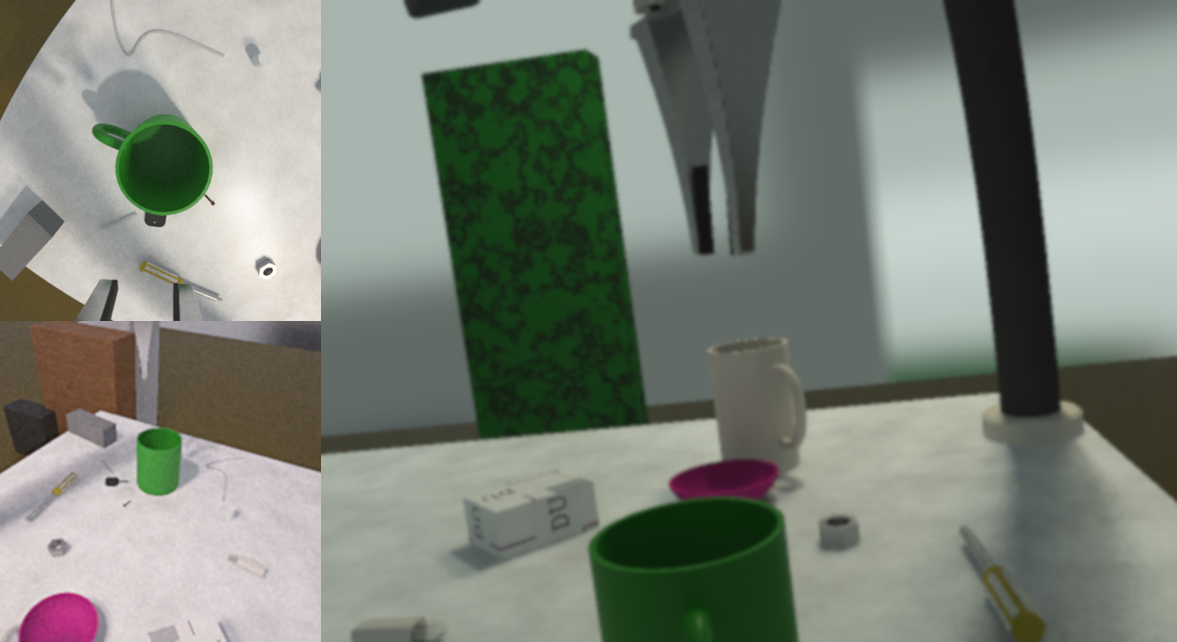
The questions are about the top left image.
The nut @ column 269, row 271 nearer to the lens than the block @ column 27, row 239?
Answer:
No
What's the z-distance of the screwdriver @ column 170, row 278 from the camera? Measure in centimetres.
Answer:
34.5cm or so.
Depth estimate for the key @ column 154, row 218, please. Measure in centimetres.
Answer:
Roughly 33.9cm.
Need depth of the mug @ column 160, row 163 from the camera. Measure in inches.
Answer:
I'd say 12.6in.
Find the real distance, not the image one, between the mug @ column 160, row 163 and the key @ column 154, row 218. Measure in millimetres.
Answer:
Best guess: 74mm.
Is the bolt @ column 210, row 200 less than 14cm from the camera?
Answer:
No
